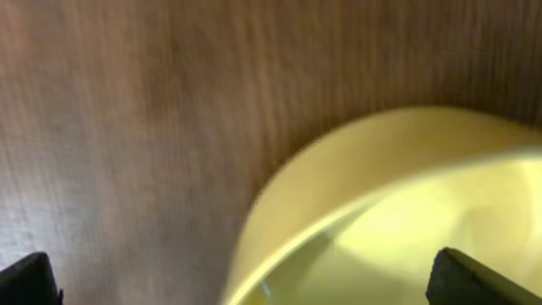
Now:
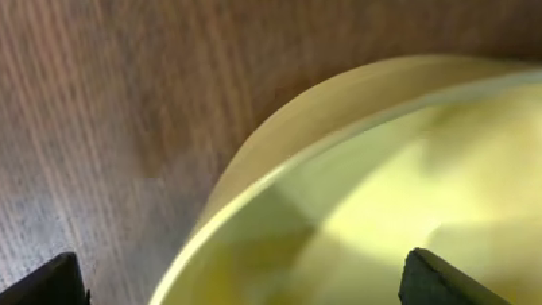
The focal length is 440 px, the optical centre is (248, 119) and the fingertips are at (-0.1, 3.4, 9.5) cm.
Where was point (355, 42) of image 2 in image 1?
[379, 91]
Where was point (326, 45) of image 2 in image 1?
[356, 92]
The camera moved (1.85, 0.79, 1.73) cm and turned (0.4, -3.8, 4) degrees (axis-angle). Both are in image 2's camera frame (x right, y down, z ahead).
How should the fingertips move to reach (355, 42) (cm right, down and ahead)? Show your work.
In image 1: (379, 91)
Lens distortion: small
Without the rotation = (379, 91) rotated by (-0.4, 3.8, -4) degrees = (409, 83)
Shift in x = 409 - 355 = 54 px
Pixels from centre = 409 - 248 = 161 px
Depth = (focal length · move right - pixels from centre · move ahead) / shift = (440 · 1.85 - 161 · 1.73) / 54 = (814 - 278.53) / 54 = 535.47 / 54 = 9.9 cm
Right of the camera = (x - centre x) · depth / focal length = (355 - 248) · 9.9 / 440 = 2.4 cm
Down from the camera = (y - centre y) · depth / focal length = (42 - 119) · 9.9 / 440 = -1.7 cm
From the fingertips = (right, down, depth) - fingertips = (2.4, -1.7, 9.9) - (-0.1, 3.4, 9.5) = (2.5, -5.1, 0.4) cm
Would closing now pinch that exact spot? no
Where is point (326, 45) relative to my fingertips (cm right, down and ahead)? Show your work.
In image 1: (356, 92)
Lens distortion: small
Without the rotation = (356, 92) rotated by (-0.4, 3.8, -4) degrees = (385, 86)
Shift in x = 385 - 326 = 59 px
Pixels from centre = 385 - 248 = 137 px
Depth = (focal length · move right - pixels from centre · move ahead) / shift = (440 · 1.85 - 137 · 1.73) / 59 = (814 - 237.01) / 59 = 576.99 / 59 = 9.8 cm
Right of the camera = (x - centre x) · depth / focal length = (326 - 248) · 9.8 / 440 = 1.7 cm
Down from the camera = (y - centre y) · depth / focal length = (45 - 119) · 9.8 / 440 = -1.6 cm
From the fingertips = (right, down, depth) - fingertips = (1.7, -1.6, 9.8) - (-0.1, 3.4, 9.5) = (1.8, -5.0, 0.3) cm
Would closing now pinch that exact spot? no
